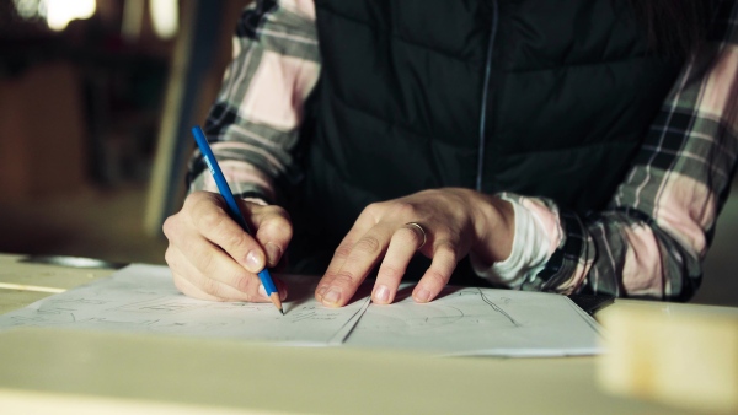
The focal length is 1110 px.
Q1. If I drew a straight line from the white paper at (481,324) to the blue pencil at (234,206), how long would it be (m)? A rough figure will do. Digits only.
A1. 0.22

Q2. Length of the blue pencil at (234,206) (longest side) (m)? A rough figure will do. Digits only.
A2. 0.16

